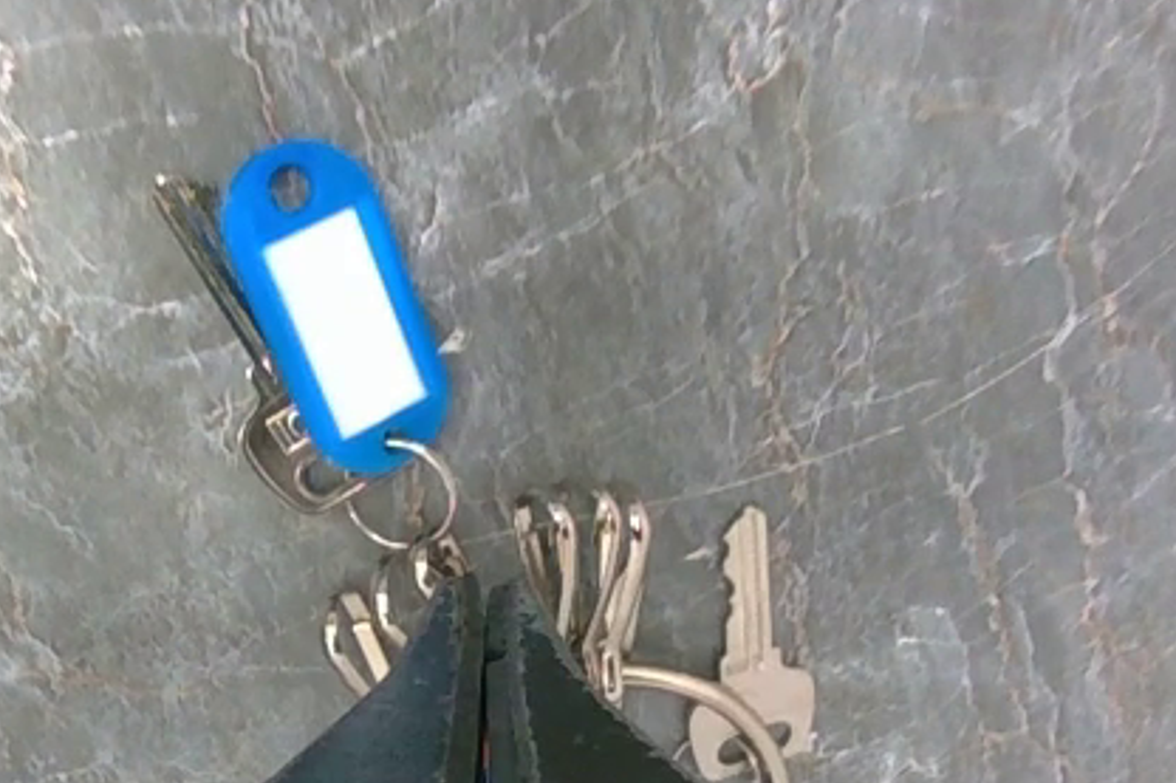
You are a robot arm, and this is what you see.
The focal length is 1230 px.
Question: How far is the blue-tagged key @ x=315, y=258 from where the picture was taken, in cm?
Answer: 16.4 cm, roughly.

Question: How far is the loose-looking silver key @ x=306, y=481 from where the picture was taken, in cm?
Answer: 18.1 cm, roughly.

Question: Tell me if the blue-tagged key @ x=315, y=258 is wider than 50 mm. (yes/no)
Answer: no

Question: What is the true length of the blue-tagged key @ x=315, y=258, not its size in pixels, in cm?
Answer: It's 4.8 cm long.

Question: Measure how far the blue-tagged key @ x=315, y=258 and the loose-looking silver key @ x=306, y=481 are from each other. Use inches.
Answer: The distance is about 1.4 in.

